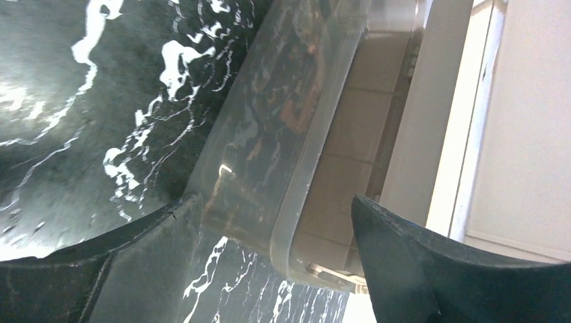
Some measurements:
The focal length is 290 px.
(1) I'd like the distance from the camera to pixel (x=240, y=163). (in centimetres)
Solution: 28.5 centimetres.
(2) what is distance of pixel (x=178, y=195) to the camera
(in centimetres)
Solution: 22.5 centimetres.
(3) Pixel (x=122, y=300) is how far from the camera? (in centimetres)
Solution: 7.3 centimetres.
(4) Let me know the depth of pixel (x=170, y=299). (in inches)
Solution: 4.2 inches.
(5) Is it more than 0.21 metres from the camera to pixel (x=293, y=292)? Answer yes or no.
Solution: Yes.
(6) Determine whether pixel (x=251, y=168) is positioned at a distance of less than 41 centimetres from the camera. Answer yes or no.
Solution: Yes.
